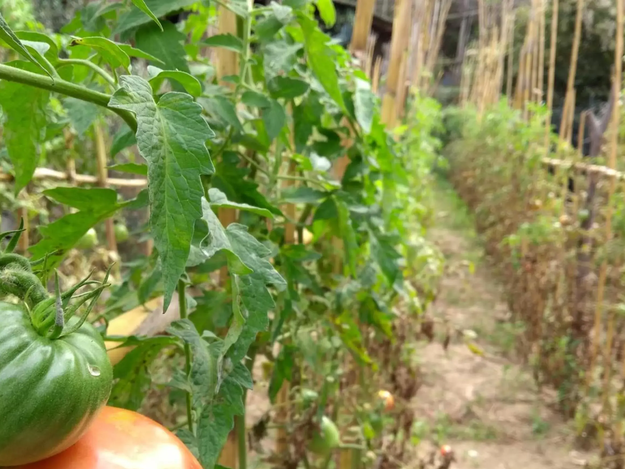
Question: What is the longest dimension of the sunlit leaf at x=169, y=168, in centimetres?
Answer: about 8.7 centimetres

Question: The tomato calyx at x=63, y=315 is how far from the camera, in centimetres?
Answer: about 27.4 centimetres

Question: In the actual world, the tomato calyx at x=63, y=315 is how far from the tomato stem at x=33, y=81, in centimetres?
Answer: about 9.4 centimetres

